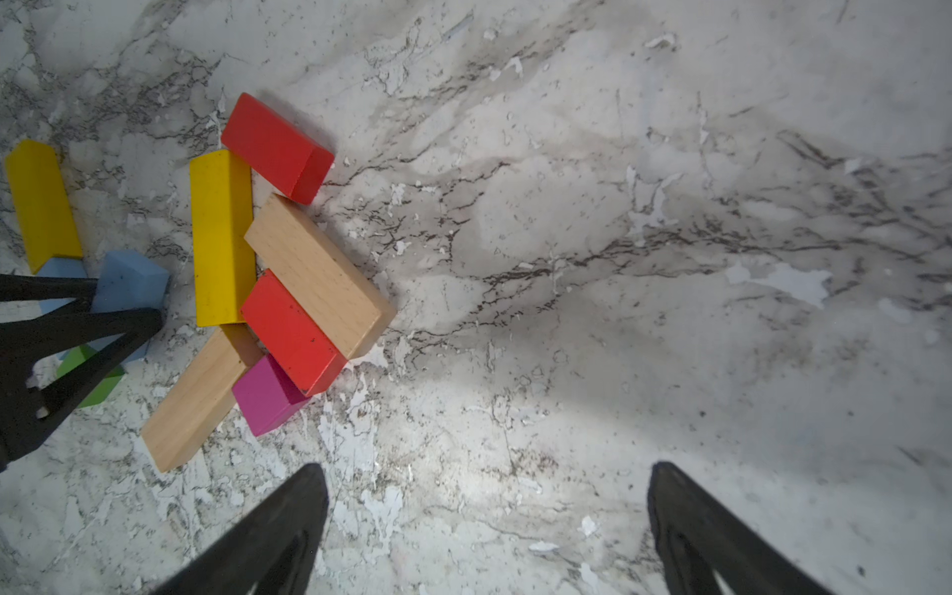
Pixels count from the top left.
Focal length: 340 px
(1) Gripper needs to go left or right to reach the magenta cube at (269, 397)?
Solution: left
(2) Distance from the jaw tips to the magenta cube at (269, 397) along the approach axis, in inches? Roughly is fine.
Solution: ~3 inches
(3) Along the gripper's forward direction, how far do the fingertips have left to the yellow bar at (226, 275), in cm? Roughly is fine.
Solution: ~11 centimeters
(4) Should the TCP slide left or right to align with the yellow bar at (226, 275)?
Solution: left
